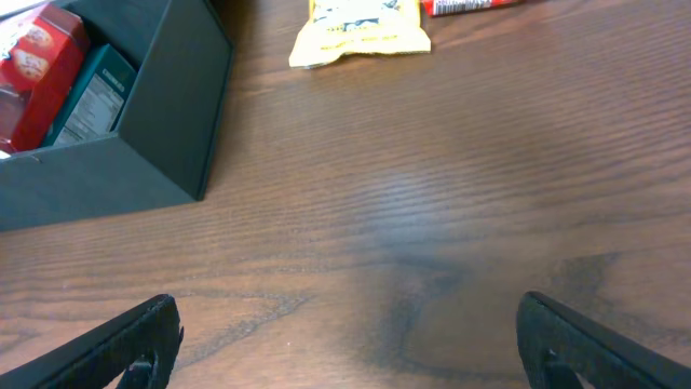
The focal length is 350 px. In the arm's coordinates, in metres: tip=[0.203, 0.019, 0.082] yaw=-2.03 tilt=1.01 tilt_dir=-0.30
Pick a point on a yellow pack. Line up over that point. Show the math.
Yellow pack: at (353, 26)
Where the gripper would land: (390, 362)
Error right in the picture ≈ -0.009 m
Error up in the picture ≈ 0.238 m
Picture right, in the arm's axes = (cos(yaw), sin(yaw)) = (cos(-2.03), sin(-2.03)) = (-0.443, -0.896)
Picture up, in the arm's axes = (-sin(yaw), cos(yaw)) = (0.896, -0.443)
Move = error right × picture right + error up × picture up = -0.009 × (-0.443, -0.896) + 0.238 × (0.896, -0.443) = (0.217, -0.097) m
New position = tip + move = (0.203, 0.019) + (0.217, -0.097) = (0.420, -0.078) m
Distance to move = √(0.217² + (-0.097)²) = 0.238 m
Lined up to begin with (within 0.02 m)? 0.238 ≥ 0.02, so no
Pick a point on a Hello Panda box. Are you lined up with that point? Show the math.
Hello Panda box: at (44, 39)
Where the gripper would land: (390, 362)
Error right in the picture ≈ -0.251 m
Error up in the picture ≈ 0.230 m
Picture right, in the arm's axes = (cos(yaw), sin(yaw)) = (cos(-2.03), sin(-2.03)) = (-0.443, -0.896)
Picture up, in the arm's axes = (-sin(yaw), cos(yaw)) = (0.896, -0.443)
Move = error right × picture right + error up × picture up = -0.251 × (-0.443, -0.896) + 0.230 × (0.896, -0.443) = (0.317, 0.123) m
New position = tip + move = (0.203, 0.019) + (0.317, 0.123) = (0.520, 0.142) m
Distance to move = √(0.317² + 0.123²) = 0.340 m
Lined up (within 0.02 m)? 0.340 ≥ 0.02, so no
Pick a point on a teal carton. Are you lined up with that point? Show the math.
Teal carton: at (84, 120)
Where the gripper would land: (390, 362)
Error right in the picture ≈ -0.241 m
Error up in the picture ≈ 0.185 m
Picture right, in the arm's axes = (cos(yaw), sin(yaw)) = (cos(-2.03), sin(-2.03)) = (-0.443, -0.896)
Picture up, in the arm's axes = (-sin(yaw), cos(yaw)) = (0.896, -0.443)
Move = error right × picture right + error up × picture up = -0.241 × (-0.443, -0.896) + 0.185 × (0.896, -0.443) = (0.273, 0.134) m
New position = tip + move = (0.203, 0.019) + (0.273, 0.134) = (0.476, 0.153) m
Distance to move = √(0.273² + 0.134²) = 0.304 m
Lined up (within 0.02 m)? 0.304 ≥ 0.02, so no
